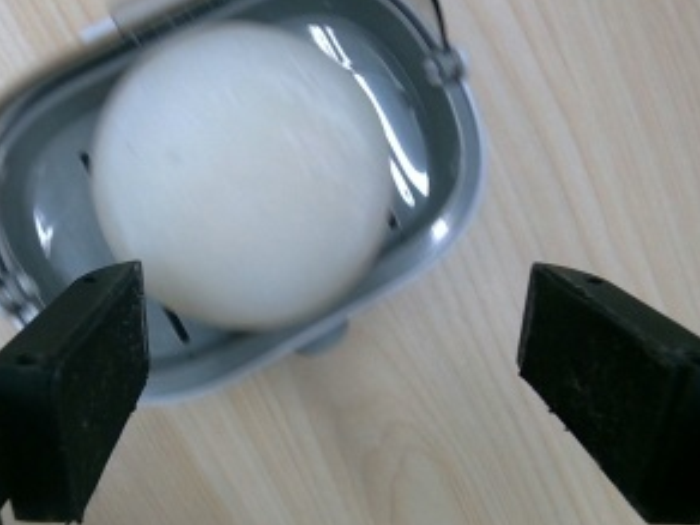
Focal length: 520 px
[request] Give a pixel on the table, and its distance along the optical axis in centimetres. (Use 'unknown' if it's out of view.)
[reply] <619, 118>, 21.1cm
[request] How far away from the viewer does the holder at <454, 154> sit? (Use 'unknown' if it's out of view.)
[reply] About 19.0cm
